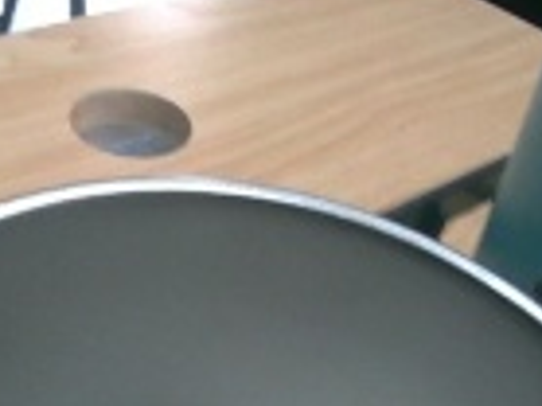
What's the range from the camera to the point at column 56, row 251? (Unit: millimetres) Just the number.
78

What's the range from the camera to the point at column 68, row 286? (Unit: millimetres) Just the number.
79

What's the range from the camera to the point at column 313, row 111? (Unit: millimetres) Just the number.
383

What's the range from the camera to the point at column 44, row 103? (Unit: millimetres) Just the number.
345

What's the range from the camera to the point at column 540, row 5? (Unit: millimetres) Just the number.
1324

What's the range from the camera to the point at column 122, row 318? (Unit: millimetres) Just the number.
83

